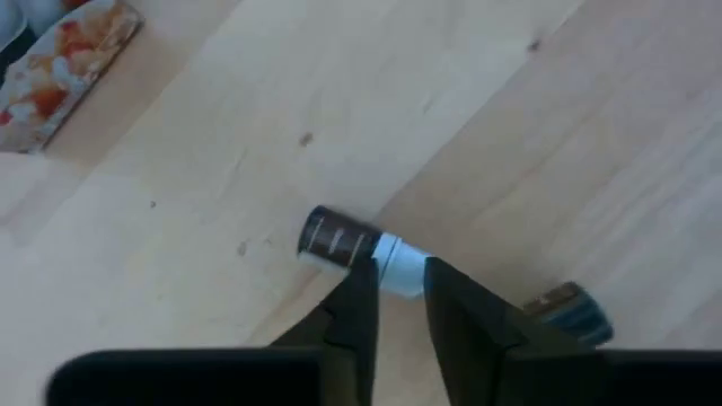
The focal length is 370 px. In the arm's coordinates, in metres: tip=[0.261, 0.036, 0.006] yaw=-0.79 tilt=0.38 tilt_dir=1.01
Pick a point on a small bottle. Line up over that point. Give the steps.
Small bottle: at (340, 240)
Spot straight below the gripper: (397, 269)
Gap right in the image ~ -0.018 m
Gap up in the image ~ 0.008 m
Image right, in the arm's axes = (cos(yaw), sin(yaw)) = (cos(-0.79), sin(-0.79)) = (0.704, -0.710)
Image up, in the arm's axes = (-sin(yaw), cos(yaw)) = (0.710, 0.704)
Move = gap right * image right + gap up * image up = -0.018 * (0.704, -0.710) + 0.008 * (0.710, 0.704) = (-0.007, 0.018) m
Target = tip + move = (0.261, 0.036) + (-0.007, 0.018) = (0.254, 0.054) m
Length of the move = sqrt((-0.007)**2 + 0.018**2) = 0.019 m
Lined up before the move (within 0.02 m)? 0.019 < 0.02, so yes
